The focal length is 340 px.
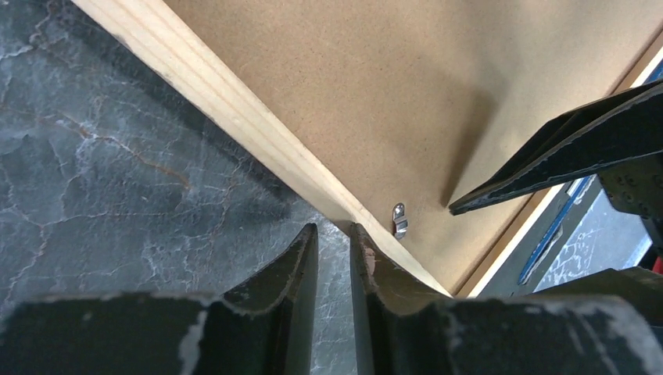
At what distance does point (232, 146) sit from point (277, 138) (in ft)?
0.079

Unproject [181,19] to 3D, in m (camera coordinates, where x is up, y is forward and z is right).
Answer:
(0.047, 0.093, -0.043)

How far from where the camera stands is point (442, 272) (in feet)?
0.754

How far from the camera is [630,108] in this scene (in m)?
0.119

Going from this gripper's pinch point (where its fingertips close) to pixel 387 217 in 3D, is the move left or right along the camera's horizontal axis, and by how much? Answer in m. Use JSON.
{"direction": "right", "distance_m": 0.028}

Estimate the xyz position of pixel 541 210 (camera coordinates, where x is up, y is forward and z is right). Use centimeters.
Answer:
(-1.7, 26.0, 15.8)

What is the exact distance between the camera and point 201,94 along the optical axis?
9.4cm

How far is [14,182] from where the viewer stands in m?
0.095

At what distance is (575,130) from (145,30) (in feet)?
0.590

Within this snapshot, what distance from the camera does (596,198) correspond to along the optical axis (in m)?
0.369

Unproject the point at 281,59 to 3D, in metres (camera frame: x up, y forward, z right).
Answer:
(0.043, 0.113, -0.018)

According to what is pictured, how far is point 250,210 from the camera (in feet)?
0.462

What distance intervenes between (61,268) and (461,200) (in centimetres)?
17.8

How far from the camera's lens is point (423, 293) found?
75 millimetres

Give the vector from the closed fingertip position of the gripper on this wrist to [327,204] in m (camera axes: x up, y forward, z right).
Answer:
(0.012, -0.013, -0.002)

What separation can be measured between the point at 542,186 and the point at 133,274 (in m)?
0.178

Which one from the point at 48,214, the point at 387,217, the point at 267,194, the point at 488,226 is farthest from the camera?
the point at 488,226

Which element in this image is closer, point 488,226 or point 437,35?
point 437,35

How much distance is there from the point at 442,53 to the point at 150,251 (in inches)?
5.75

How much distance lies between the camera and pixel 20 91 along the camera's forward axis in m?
0.089

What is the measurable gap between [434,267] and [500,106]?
0.351 feet

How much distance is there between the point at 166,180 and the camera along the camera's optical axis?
0.118m

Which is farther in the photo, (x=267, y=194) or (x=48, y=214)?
(x=267, y=194)

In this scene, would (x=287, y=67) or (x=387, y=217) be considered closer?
(x=287, y=67)

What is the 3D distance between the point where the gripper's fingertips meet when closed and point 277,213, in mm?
25

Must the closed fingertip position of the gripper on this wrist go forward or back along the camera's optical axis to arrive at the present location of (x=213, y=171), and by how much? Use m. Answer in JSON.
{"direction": "back", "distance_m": 0.024}

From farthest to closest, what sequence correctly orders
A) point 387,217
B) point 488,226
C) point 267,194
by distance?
point 488,226 > point 387,217 > point 267,194
